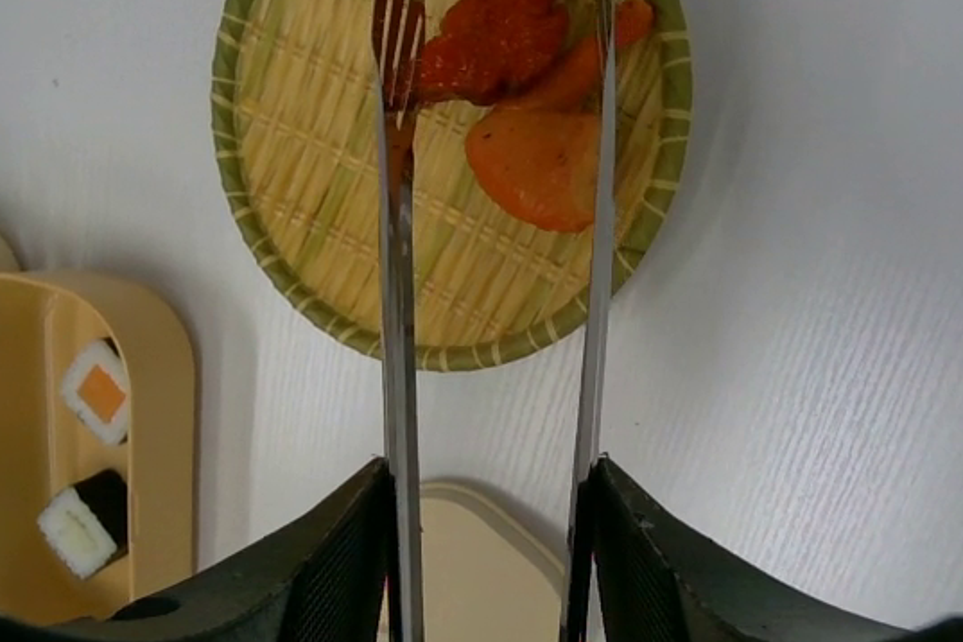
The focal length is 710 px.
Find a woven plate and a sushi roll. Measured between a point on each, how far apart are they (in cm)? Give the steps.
Woven plate: at (501, 286), depth: about 25.2 cm
Sushi roll: at (83, 524), depth: about 33.6 cm
Difference in the image plane: about 22.7 cm
Depth difference = 33.6 - 25.2 = 8.4 cm
Straight-line distance = sqrt(difference in the image plane^2 + depth difference^2) = sqrt(22.7^2 + 8.4^2) = 24.2 cm
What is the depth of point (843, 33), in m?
0.211
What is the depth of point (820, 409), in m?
0.239
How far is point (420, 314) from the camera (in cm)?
26.4
